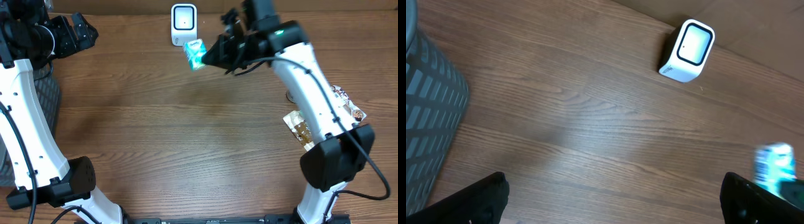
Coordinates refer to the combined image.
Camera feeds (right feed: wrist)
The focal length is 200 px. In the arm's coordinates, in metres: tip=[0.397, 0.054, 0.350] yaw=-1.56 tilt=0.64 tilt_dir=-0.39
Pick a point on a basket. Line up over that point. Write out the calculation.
Basket: pixel (428, 131)
Where the gripper would land: (558, 147)
Error right in the image ≈ -0.175 m
Error up in the image ≈ 0.026 m
Image right, in the arm's axes = (cos(yaw), sin(yaw)) = (cos(-1.56), sin(-1.56)) = (0.011, -1.000)
Image up, in the arm's axes = (-sin(yaw), cos(yaw)) = (1.000, 0.011)
Move = error right × image right + error up × image up = -0.175 × (0.011, -1.000) + 0.026 × (1.000, 0.011) = (0.024, 0.175) m
Target = tip + move = (0.397, 0.054) + (0.024, 0.175) = (0.421, 0.229) m
Length of the move = √(0.024² + 0.175²) = 0.177 m
Lined up already (within 0.02 m)? 0.177 ≥ 0.02, so no
